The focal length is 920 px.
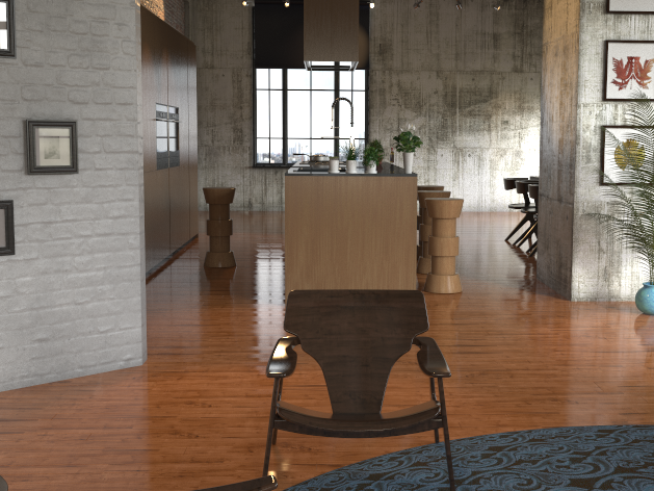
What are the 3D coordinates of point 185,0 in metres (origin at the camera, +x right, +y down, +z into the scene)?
(-2.87, -4.99, 18.94)

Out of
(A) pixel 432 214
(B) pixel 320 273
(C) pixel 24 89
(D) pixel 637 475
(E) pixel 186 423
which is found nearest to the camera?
(D) pixel 637 475

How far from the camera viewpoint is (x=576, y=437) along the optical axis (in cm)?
488

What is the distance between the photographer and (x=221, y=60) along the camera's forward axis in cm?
1972

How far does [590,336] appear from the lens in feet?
24.3

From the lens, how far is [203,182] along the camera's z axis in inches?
788

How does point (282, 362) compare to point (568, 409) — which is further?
point (568, 409)

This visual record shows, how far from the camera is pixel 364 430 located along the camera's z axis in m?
3.94

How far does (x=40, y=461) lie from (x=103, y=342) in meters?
1.75

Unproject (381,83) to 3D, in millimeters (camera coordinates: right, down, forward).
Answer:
(1168, -3481, 19771)

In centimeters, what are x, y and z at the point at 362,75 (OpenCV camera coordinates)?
(77, -366, 1981)

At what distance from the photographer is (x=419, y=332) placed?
4.71 metres

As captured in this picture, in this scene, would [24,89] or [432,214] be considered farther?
[432,214]

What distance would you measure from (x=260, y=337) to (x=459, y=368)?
178 cm

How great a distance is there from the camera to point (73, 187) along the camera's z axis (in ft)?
19.9

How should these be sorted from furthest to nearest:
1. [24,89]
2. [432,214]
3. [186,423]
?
1. [432,214]
2. [24,89]
3. [186,423]

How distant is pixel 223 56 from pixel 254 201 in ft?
10.3

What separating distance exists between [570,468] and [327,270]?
4553mm

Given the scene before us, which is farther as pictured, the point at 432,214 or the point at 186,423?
the point at 432,214

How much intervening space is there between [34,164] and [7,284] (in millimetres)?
761

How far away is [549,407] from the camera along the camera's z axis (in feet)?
17.9

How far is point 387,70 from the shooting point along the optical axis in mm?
19743

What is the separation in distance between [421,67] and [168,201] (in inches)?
369
